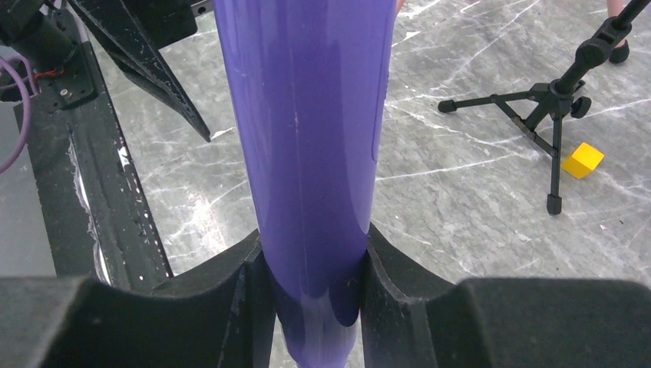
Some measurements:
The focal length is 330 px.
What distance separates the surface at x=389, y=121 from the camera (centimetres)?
The distance between the lens and the surface at x=389, y=121 is 42.4 cm.
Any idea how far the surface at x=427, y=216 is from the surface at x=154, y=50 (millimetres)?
The surface at x=154, y=50 lies at a distance from the surface at x=427, y=216 of about 302 mm.
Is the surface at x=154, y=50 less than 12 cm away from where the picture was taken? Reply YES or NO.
NO
